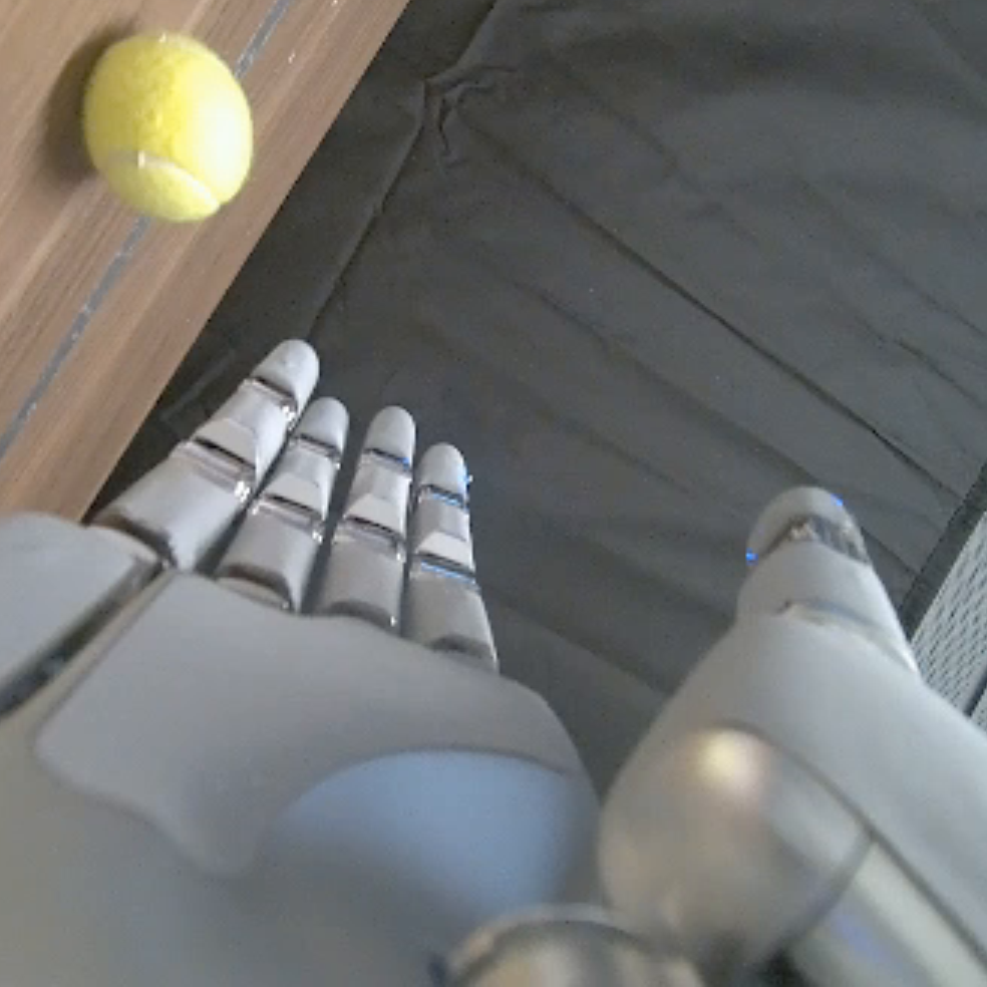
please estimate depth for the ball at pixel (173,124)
It's 0.247 metres away.
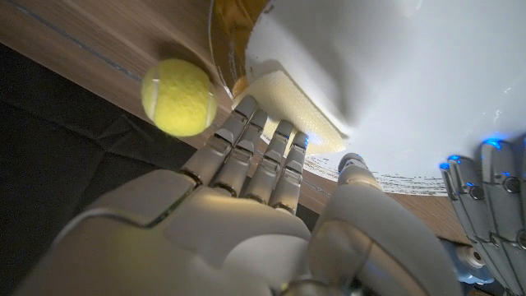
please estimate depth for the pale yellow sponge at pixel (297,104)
It's 0.129 metres away.
